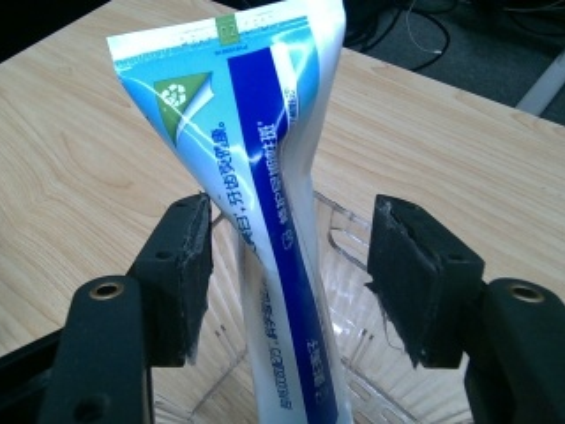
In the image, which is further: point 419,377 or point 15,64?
point 15,64

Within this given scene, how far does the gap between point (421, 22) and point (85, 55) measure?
144.4 cm

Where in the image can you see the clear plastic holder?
[346, 352]

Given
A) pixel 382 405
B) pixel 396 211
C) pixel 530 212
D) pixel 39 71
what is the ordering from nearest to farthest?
1. pixel 396 211
2. pixel 382 405
3. pixel 530 212
4. pixel 39 71

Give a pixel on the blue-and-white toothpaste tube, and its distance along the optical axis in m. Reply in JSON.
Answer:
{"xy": [276, 219], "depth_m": 0.083}

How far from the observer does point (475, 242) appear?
0.246m

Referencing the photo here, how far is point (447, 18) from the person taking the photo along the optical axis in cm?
149.5

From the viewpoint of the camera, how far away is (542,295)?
6.8 centimetres

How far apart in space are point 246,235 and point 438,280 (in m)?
0.039

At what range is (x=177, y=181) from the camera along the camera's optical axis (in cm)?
28.3

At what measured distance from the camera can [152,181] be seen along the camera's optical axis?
28.3 centimetres

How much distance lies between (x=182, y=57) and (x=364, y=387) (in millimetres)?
182

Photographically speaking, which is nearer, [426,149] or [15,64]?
[426,149]

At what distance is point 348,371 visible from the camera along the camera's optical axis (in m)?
0.204

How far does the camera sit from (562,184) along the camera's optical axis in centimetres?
26.9

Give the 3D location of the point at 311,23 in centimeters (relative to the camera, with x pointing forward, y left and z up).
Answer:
(8.0, -0.6, 3.9)

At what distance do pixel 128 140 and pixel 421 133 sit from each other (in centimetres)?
23.4

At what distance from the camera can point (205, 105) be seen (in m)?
0.079

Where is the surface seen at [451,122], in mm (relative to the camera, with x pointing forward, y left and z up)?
(306, -131, 70)
